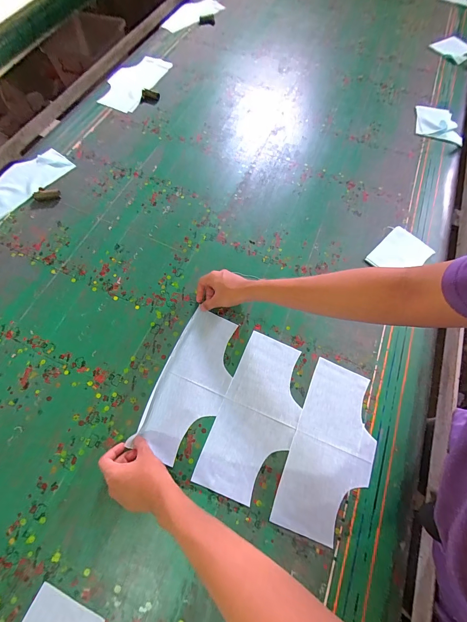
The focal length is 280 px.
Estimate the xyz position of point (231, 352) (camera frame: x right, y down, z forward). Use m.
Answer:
(-0.004, 0.091, 0.616)

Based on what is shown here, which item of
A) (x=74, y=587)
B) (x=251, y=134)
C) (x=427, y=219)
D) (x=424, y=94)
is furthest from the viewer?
(x=424, y=94)

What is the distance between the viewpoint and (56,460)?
1.713 ft

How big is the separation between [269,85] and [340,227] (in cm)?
71.3

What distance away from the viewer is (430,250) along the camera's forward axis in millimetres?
741

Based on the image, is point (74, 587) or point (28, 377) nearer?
point (74, 587)

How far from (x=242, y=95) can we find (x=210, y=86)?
0.419ft

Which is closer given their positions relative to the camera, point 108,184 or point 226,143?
point 108,184

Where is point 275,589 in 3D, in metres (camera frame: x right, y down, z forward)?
(0.046, 0.303, 0.304)

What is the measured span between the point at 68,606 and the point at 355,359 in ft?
2.178

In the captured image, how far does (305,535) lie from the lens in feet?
1.602

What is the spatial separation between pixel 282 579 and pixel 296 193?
0.822 metres

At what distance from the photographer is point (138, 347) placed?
0.615 meters

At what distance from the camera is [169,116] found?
94.6cm

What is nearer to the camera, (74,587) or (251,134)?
(74,587)

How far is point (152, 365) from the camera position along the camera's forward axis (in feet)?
1.969

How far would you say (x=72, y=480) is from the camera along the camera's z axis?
511 millimetres

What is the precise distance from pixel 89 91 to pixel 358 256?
1116mm

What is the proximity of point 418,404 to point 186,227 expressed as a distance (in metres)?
0.688

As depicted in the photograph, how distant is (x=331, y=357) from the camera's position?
2.032 feet

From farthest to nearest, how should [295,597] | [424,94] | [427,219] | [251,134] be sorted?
[424,94] > [251,134] > [427,219] > [295,597]

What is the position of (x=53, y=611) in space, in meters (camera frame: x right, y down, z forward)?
(-0.282, 0.470, 0.438)

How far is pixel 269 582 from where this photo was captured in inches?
12.24
